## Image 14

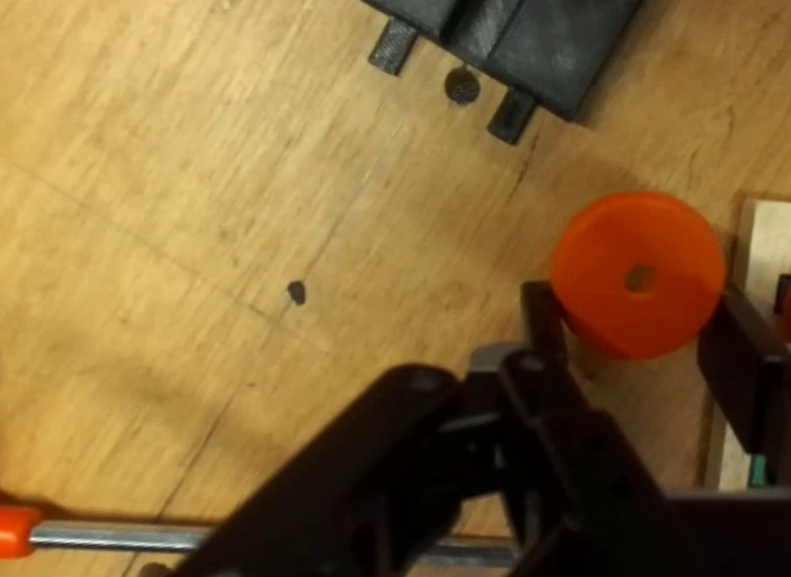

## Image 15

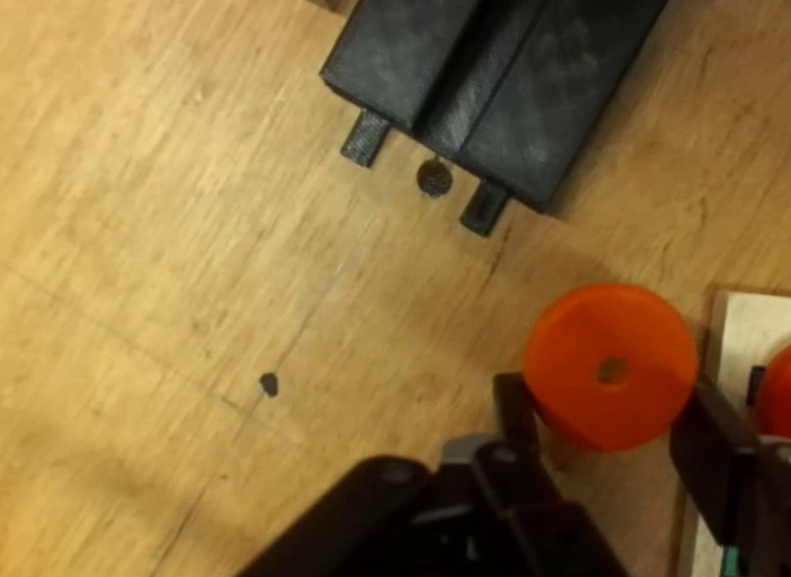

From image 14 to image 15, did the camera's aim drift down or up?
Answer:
up
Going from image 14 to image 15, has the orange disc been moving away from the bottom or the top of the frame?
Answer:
the top
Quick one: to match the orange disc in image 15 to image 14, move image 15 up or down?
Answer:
up
